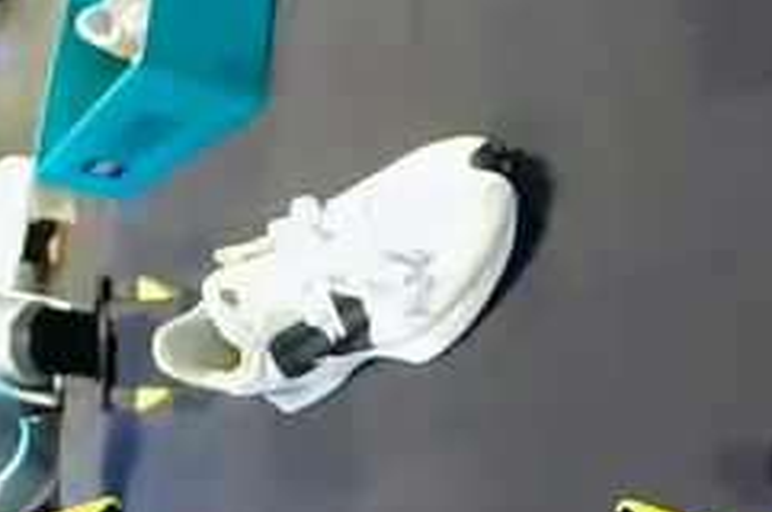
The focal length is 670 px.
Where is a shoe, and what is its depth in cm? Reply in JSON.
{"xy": [386, 267], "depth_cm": 37.1}
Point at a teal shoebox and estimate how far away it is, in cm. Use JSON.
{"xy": [123, 123], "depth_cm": 66.1}
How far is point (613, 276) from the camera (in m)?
0.349
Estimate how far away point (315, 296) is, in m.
0.409
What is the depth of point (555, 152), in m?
0.389
